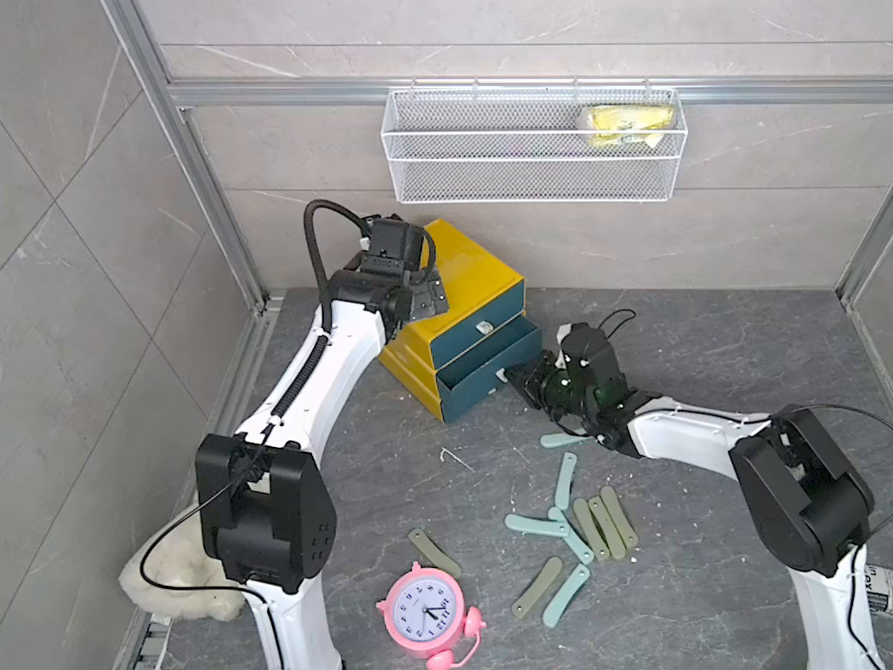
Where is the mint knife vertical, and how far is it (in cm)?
(564, 485), 96.0 cm
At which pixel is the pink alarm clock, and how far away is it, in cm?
(426, 610), 82.2 cm
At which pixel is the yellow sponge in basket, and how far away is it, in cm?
(611, 125), 86.5 cm
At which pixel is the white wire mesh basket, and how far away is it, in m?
(578, 145), 0.912 m
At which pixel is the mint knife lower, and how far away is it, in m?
(554, 612), 0.844 m
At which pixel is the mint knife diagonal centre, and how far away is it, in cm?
(578, 549), 89.7 cm
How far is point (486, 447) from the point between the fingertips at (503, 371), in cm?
13.6
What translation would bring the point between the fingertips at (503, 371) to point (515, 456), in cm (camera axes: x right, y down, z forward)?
1.8, 13.9, 3.7
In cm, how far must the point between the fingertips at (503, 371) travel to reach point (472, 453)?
14.9
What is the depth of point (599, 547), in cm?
89.8
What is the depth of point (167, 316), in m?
0.97
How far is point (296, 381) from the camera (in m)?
0.54
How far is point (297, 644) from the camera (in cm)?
58.2
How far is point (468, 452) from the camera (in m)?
1.00
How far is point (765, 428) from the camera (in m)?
0.59
